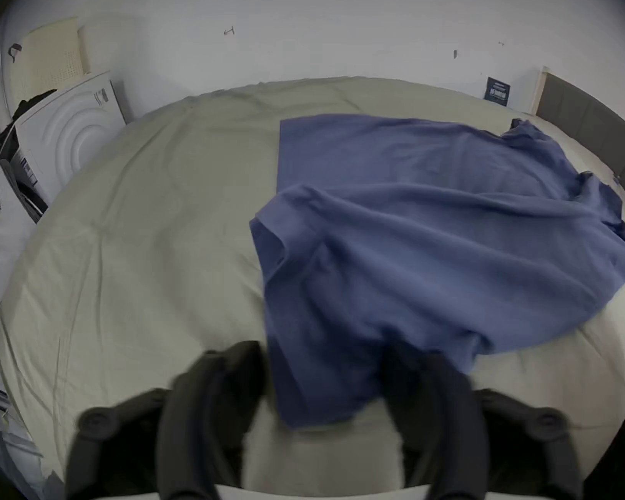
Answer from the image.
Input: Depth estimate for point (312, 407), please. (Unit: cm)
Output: 11.2cm
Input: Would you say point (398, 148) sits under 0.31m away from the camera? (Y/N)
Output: Y
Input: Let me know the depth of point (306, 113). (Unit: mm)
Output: 322mm
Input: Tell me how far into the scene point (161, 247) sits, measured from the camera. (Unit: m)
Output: 0.160m
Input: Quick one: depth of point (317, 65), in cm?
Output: 69.1cm
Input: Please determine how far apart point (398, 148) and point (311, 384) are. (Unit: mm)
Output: 255mm
